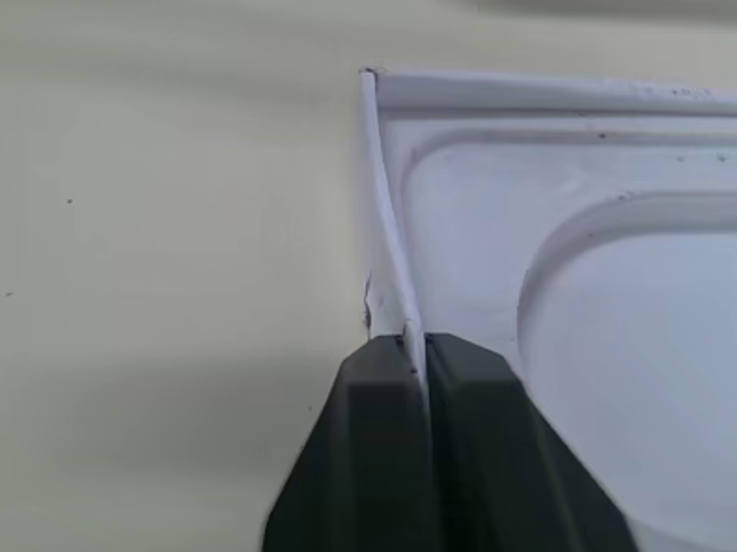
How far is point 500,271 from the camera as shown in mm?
111

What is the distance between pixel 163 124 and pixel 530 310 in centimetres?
7.4

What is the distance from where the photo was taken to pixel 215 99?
139 millimetres

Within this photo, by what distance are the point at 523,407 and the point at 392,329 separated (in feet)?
0.097

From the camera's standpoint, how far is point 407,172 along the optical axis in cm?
11.8

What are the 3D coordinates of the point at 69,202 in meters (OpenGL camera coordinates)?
(-0.052, 0.013, -0.127)

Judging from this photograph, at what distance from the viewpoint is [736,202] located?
0.127 meters

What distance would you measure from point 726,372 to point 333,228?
66 mm

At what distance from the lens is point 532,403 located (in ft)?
0.240

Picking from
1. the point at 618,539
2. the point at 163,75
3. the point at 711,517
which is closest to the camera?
the point at 618,539

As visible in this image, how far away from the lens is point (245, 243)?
0.124 m

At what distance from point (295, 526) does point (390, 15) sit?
4.81 inches

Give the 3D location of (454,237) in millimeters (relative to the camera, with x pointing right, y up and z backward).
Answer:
(13, 6, -113)

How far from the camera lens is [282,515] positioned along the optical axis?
6.6 cm

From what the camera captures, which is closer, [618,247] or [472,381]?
[472,381]

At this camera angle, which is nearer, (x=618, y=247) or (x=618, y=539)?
(x=618, y=539)

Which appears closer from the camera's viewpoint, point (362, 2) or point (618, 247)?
point (618, 247)

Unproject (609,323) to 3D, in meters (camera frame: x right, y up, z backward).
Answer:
(0.038, -0.008, -0.116)

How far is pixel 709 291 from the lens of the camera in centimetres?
12.2

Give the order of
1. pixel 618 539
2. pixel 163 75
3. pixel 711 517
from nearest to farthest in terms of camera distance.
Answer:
pixel 618 539 < pixel 711 517 < pixel 163 75

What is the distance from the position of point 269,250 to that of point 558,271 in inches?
1.85

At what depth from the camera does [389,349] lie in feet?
0.286
